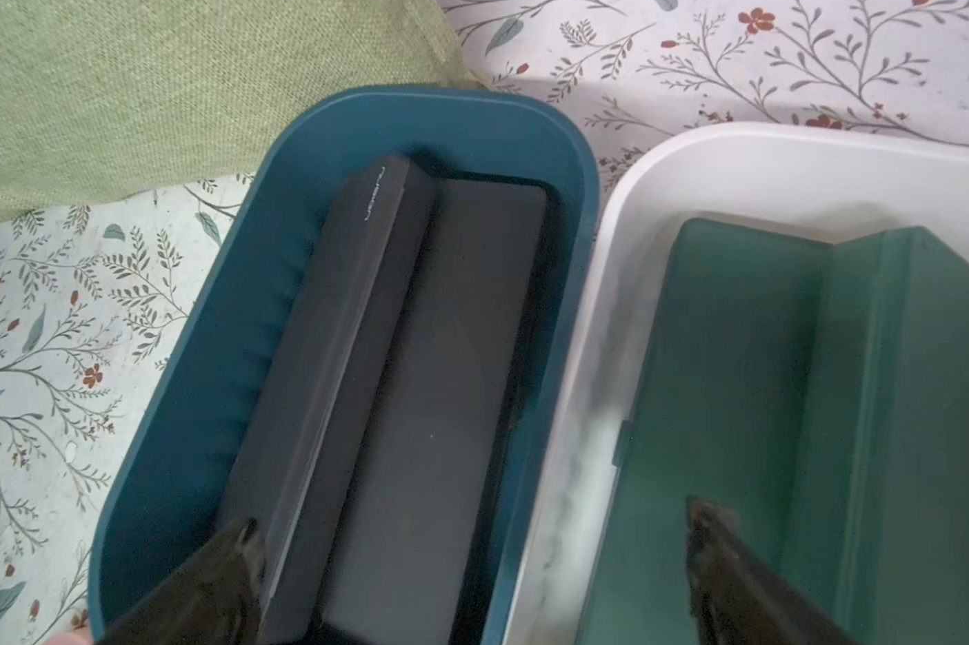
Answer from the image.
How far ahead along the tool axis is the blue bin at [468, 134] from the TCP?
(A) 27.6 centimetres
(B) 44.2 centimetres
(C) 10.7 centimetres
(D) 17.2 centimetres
(D) 17.2 centimetres

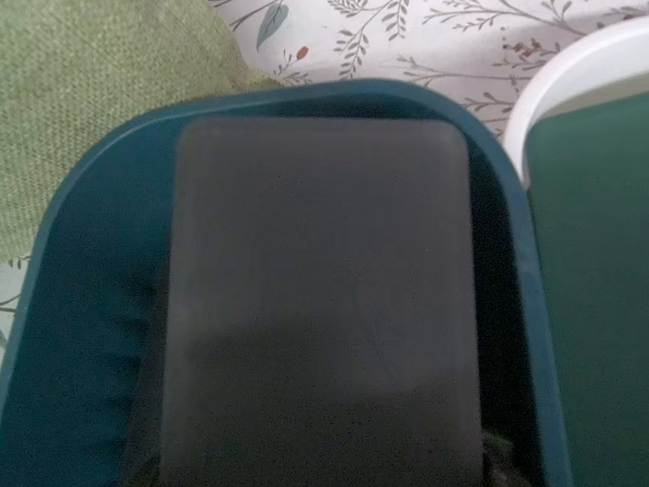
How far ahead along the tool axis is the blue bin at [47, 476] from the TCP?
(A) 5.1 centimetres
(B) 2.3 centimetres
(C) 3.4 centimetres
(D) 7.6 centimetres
(B) 2.3 centimetres

